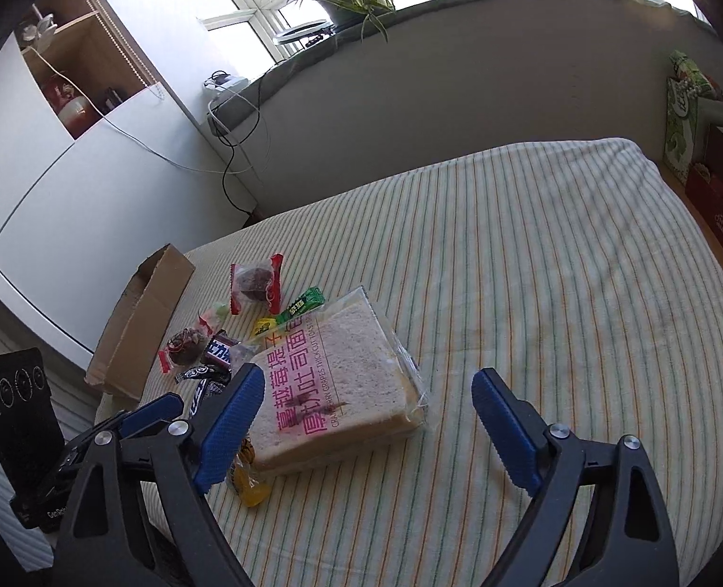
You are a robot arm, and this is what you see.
Can you tell how far the open brown cardboard box at x=141, y=322 is from the camera?
Answer:
32.4 centimeters
Judging from the image, how far is the open brown cardboard box at x=141, y=322 from the spot at pixel x=229, y=353?
Answer:
22.1 centimeters
In this image, which is closer: the spot at pixel x=216, y=257 or the spot at pixel x=321, y=235?
Answer:
the spot at pixel x=321, y=235
What's the depth of the spot at pixel x=563, y=179 in this frame?
Answer:
18.7 centimeters
